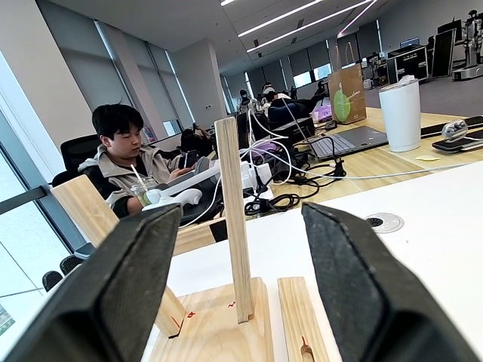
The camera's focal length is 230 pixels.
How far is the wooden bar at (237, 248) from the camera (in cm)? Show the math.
Actual span ≈ 21.5 cm
Edge pixels: (225, 118), (245, 322)
Span in the image = √((245 − 225)² + (322 − 118)²) = 205 px
Distance from the camera = focal length × actual span / span in the image = 230 × 21.5 / 205 = 24.1 cm
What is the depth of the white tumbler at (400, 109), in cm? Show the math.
Actual span ≈ 17.7 cm
Edge pixels: (398, 83), (405, 151)
Span in the image = √((405 − 398)² + (151 − 83)²) = 68 px
Distance from the camera = focal length × actual span / span in the image = 230 × 17.7 / 68 = 59.9 cm
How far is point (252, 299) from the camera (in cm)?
25.1
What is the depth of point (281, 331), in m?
0.263
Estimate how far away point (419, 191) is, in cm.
41.5
